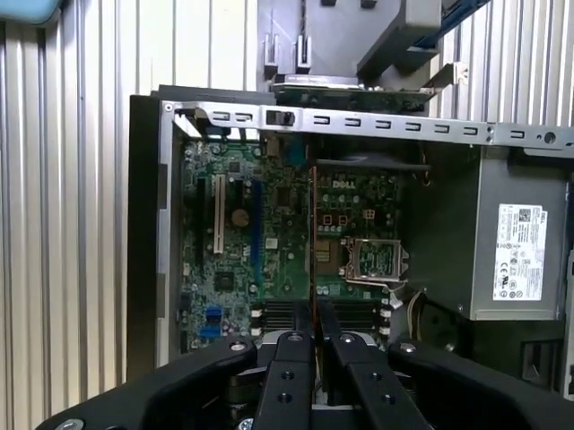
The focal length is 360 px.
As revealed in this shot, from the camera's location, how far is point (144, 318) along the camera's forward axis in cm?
24.6

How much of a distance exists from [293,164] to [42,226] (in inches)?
11.51

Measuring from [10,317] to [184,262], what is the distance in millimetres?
210

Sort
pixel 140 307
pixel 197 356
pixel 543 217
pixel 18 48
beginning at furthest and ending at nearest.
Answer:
1. pixel 18 48
2. pixel 543 217
3. pixel 140 307
4. pixel 197 356

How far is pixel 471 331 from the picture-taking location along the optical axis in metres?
0.438

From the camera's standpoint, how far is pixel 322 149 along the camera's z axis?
0.269 meters

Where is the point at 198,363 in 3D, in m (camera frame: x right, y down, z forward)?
(-0.025, 0.041, 0.099)

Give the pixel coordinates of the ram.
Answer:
(314, 251)

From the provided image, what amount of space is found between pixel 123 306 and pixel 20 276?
0.397ft

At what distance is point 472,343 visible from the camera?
1.425 feet

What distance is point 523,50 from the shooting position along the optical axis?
43.6 centimetres

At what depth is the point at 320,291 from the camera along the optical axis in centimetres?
41.0

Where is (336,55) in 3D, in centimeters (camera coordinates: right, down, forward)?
(5.6, -18.8, 40.2)

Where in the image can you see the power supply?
(517, 251)

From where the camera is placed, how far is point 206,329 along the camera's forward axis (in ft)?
1.316

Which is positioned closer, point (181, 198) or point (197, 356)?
point (197, 356)

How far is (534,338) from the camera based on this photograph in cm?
31.8

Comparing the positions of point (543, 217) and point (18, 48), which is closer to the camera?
point (543, 217)

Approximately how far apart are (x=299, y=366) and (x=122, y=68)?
0.403 meters
